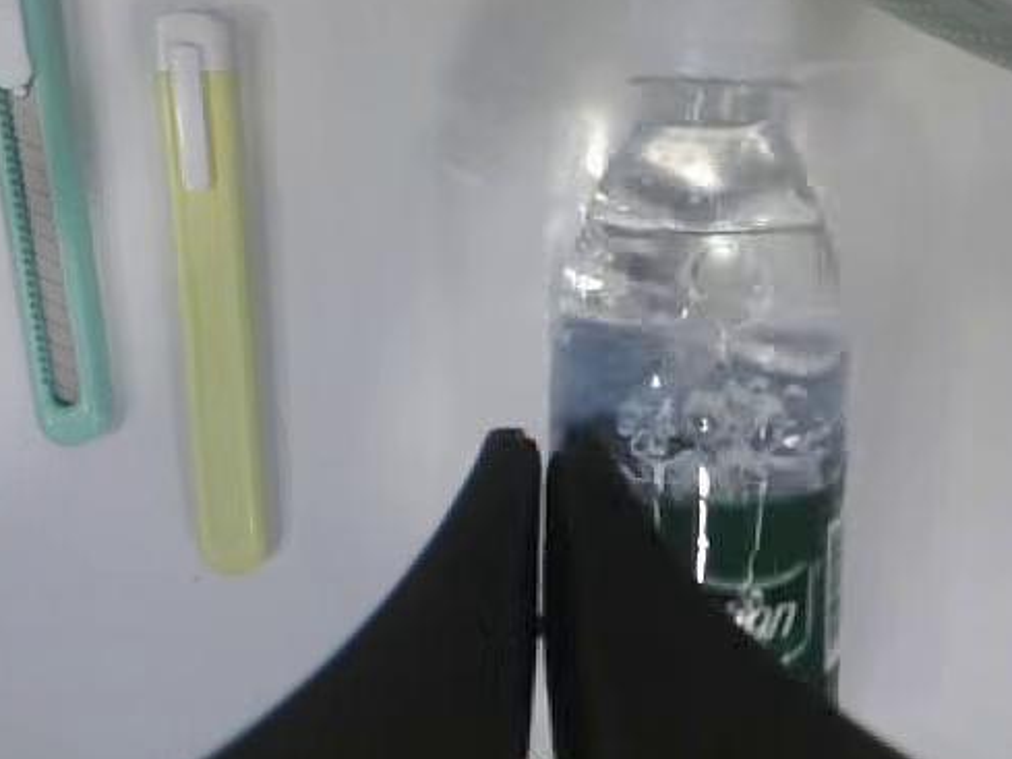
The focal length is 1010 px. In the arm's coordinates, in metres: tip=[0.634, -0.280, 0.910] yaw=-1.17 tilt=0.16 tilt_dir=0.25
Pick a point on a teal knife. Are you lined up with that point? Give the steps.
Teal knife: at (32, 141)
Where the gripper would land: (515, 226)
Error right in the picture ≈ -0.101 m
Error up in the picture ≈ 0.021 m
Picture right, in the arm's axes = (cos(yaw), sin(yaw)) = (cos(-1.17), sin(-1.17)) = (0.390, -0.921)
Picture up, in the arm's axes = (-sin(yaw), cos(yaw)) = (0.921, 0.390)
Move = error right · picture right + error up · picture up = -0.101 · (0.390, -0.921) + 0.021 · (0.921, 0.390) = (-0.020, 0.101) m
New position = tip + move = (0.634, -0.280) + (-0.020, 0.101) = (0.614, -0.179) m
Length of the move = √((-0.020)² + 0.101²) = 0.103 m
Lined up (within 0.02 m)? 0.103 ≥ 0.02, so no
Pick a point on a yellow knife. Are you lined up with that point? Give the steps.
Yellow knife: at (216, 288)
Where the gripper would land: (515, 226)
Error right in the picture ≈ -0.066 m
Error up in the picture ≈ -0.011 m
Picture right, in the arm's axes = (cos(yaw), sin(yaw)) = (cos(-1.17), sin(-1.17)) = (0.390, -0.921)
Picture up, in the arm's axes = (-sin(yaw), cos(yaw)) = (0.921, 0.390)
Move = error right · picture right + error up · picture up = -0.066 · (0.390, -0.921) + (-0.011) · (0.921, 0.390) = (-0.036, 0.056) m
New position = tip + move = (0.634, -0.280) + (-0.036, 0.056) = (0.598, -0.224) m
Length of the move = √((-0.036)² + 0.056²) = 0.067 m
Lined up (within 0.02 m)? 0.067 ≥ 0.02, so no
